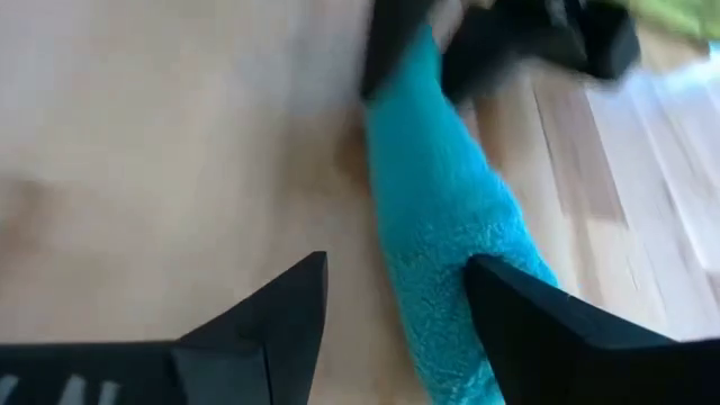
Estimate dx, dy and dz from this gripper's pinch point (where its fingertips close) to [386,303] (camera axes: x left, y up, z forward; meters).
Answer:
(0.002, -0.018, 0.025)

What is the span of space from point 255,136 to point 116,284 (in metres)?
0.07

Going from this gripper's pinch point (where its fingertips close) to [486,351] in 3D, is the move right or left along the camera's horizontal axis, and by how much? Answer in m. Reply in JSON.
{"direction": "right", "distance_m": 0.021}

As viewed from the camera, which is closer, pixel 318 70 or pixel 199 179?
pixel 199 179

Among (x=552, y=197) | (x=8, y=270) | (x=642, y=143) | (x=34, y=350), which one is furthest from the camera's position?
(x=642, y=143)

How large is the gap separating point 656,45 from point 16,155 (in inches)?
16.45

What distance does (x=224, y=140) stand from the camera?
14.4cm

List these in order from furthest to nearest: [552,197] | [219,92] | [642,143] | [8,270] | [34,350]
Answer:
[642,143] > [552,197] > [219,92] > [8,270] > [34,350]

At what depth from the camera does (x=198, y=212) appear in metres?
0.13

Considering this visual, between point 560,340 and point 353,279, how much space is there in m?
0.08

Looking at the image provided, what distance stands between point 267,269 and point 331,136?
0.213 feet

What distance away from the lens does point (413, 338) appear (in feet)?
0.36

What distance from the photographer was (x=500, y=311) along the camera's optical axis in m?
0.08

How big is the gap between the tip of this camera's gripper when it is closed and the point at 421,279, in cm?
0.8

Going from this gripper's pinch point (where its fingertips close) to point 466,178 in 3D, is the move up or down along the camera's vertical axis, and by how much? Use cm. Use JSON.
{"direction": "up", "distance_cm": 2.6}

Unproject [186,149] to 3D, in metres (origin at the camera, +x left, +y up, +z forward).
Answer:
(0.067, 0.021, 0.138)

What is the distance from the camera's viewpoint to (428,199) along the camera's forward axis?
0.377 feet

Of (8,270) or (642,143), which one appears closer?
(8,270)

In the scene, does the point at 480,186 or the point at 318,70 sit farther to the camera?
the point at 318,70

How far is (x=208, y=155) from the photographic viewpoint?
0.457ft

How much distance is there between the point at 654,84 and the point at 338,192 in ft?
0.89

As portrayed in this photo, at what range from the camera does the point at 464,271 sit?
0.10 meters

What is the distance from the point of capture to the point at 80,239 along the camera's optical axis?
0.11 meters

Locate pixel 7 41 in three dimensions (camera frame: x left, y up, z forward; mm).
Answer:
(133, 61, 135)

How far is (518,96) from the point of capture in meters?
0.21

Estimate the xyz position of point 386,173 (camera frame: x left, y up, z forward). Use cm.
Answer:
(-0.8, 1.1, 13.0)

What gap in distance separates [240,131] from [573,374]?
0.14 metres
